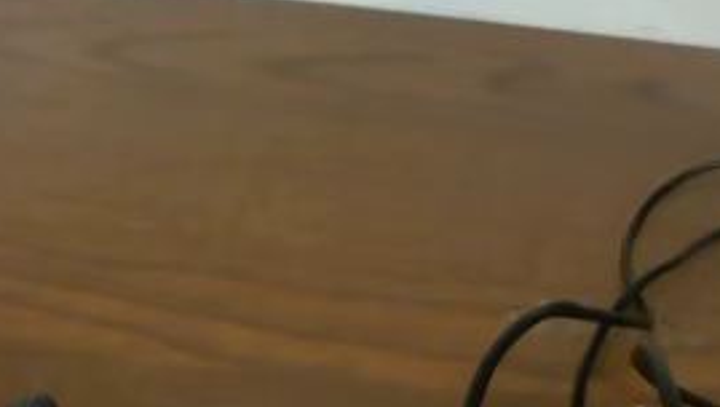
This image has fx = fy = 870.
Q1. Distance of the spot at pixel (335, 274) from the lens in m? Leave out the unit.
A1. 0.378

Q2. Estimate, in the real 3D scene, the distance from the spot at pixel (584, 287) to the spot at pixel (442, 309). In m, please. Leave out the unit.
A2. 0.064

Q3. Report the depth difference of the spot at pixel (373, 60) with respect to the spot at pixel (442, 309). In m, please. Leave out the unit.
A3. 0.180

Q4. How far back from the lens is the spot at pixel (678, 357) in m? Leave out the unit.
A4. 0.338

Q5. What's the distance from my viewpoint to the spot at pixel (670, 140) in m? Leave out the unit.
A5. 0.475

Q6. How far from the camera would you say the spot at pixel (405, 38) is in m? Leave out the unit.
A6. 0.567

